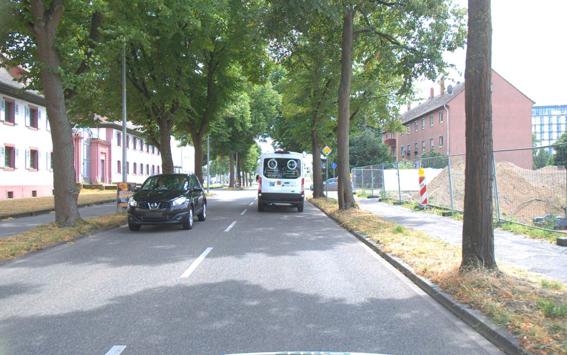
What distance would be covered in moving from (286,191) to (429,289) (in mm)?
13236

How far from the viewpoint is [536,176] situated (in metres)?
32.5

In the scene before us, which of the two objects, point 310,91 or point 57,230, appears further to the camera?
point 310,91

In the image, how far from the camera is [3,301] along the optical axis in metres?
5.98

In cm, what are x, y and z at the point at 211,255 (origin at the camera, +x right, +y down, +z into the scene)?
(-146, 147, 912)

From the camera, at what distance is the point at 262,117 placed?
2302 inches

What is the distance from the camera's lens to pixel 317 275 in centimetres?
758

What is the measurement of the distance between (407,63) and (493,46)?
40.5 feet

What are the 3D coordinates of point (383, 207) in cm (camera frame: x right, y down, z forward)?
(433, 142, 2161)

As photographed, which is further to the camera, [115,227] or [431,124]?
[431,124]

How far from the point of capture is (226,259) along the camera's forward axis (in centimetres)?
868

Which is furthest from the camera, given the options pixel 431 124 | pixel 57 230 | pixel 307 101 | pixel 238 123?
pixel 431 124

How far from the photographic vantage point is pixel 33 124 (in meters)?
36.1

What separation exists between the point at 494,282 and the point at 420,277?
1.45 m

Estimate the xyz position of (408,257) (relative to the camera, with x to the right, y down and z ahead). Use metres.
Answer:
(2.11, 1.39, 8.35)

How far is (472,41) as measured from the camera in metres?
6.45

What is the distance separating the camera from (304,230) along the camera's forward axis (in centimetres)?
1380

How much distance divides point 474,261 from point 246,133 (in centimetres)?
5284

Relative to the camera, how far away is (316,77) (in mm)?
23130

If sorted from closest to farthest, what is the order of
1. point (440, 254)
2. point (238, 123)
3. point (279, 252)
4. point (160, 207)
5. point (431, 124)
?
point (440, 254), point (279, 252), point (160, 207), point (238, 123), point (431, 124)

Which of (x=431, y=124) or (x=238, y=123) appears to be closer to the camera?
(x=238, y=123)

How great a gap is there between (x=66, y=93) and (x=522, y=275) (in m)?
11.7

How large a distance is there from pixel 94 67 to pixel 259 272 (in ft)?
29.8
